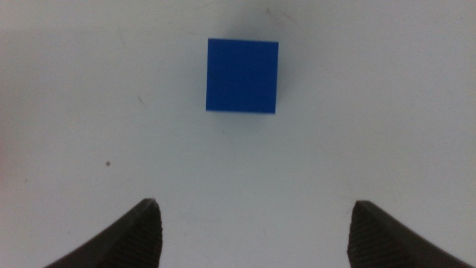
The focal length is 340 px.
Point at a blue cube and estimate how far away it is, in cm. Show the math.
Position in the image: (242, 71)
Opposite edges: (206, 74), (276, 77)
Size in the image = sqrt((276 - 206)^2 + (77 - 74)^2) = 70 px
True size: about 4.8 cm
Distance = focal length * true size / size in the image = 340 * 4.8 / 70 = 23.3 cm
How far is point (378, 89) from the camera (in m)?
0.285
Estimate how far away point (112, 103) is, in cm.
28.6
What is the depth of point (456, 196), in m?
0.289
